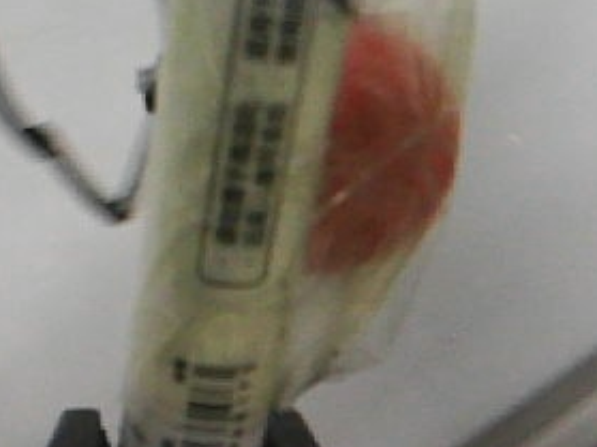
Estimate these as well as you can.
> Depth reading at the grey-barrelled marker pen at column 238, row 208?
9.1 cm.
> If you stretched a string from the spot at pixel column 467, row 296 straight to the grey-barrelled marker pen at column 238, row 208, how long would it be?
15.5 cm.
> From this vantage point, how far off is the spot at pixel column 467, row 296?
24.0 cm.
